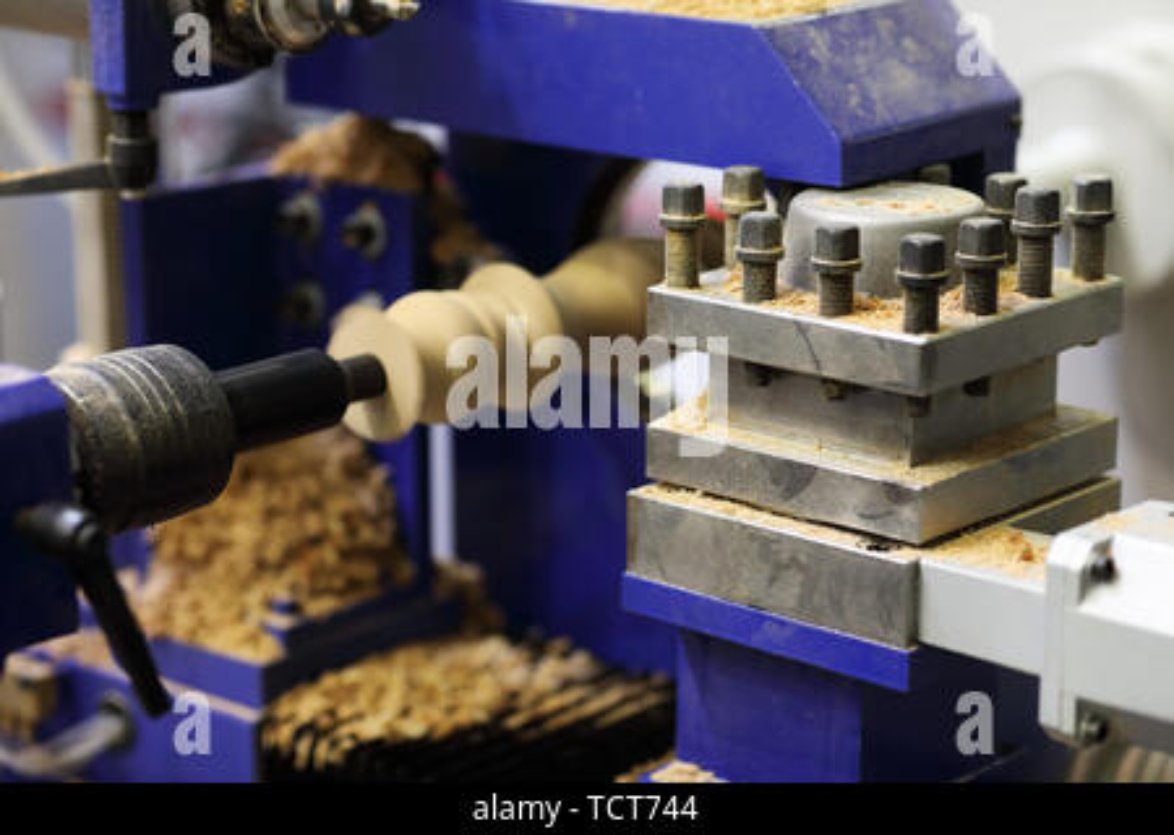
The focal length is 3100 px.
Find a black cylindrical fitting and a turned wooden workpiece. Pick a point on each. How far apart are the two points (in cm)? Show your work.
Black cylindrical fitting: at (296, 395), depth ≈ 121.1 cm
Turned wooden workpiece: at (486, 314), depth ≈ 132.3 cm
Offset across the image ≈ 7.9 cm
Depth offset = 132.3 − 121.1 = 11.2 cm
Straight-line distance = √(offset across the image² + depth offset²) = √(7.9² + 11.2²) = 13.7 cm
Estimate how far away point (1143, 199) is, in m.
1.418
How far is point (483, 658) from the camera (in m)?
1.545
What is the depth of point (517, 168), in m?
1.537
